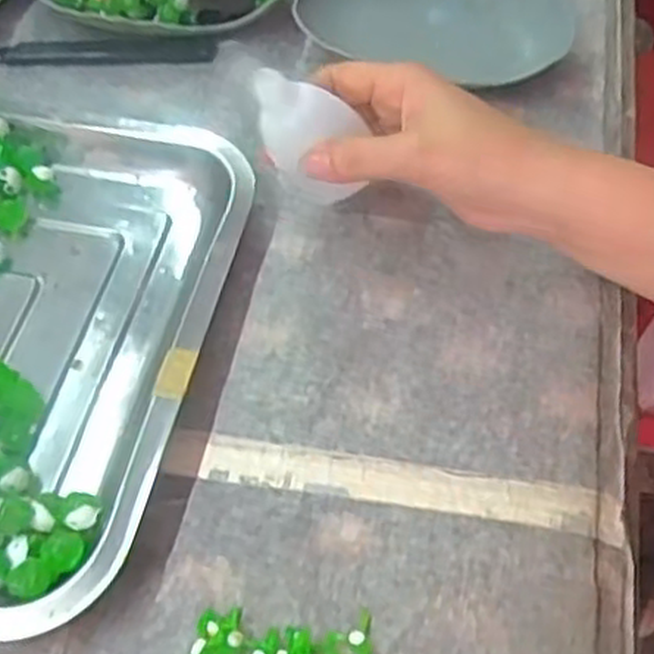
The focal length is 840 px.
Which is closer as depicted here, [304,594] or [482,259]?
[304,594]

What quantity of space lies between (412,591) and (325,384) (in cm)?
10.0

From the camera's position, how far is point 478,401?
38.1cm

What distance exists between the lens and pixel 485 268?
16.57 inches

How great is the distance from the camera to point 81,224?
1.453 feet

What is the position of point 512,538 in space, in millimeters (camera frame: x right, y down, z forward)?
(77, 88, 349)

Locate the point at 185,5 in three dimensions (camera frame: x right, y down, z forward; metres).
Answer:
(-0.085, -0.194, 0.501)

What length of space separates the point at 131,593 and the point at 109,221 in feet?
0.63

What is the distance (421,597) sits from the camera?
13.25 inches

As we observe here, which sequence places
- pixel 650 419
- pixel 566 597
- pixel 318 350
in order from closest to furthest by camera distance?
pixel 566 597 < pixel 318 350 < pixel 650 419

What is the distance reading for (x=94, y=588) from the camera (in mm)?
324

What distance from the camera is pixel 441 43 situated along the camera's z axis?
1.687 ft

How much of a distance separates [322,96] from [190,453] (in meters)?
0.17

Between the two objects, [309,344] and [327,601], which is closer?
[327,601]

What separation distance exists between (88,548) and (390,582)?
122mm

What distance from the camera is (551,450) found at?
369 millimetres

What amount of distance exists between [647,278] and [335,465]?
170mm

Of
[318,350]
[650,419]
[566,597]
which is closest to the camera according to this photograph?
[566,597]

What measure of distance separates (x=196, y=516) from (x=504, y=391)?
148 millimetres

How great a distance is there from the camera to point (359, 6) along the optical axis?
517 mm

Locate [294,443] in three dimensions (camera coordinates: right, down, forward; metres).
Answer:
(-0.014, 0.051, 0.374)

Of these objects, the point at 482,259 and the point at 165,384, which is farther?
the point at 482,259

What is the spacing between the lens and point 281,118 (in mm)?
367
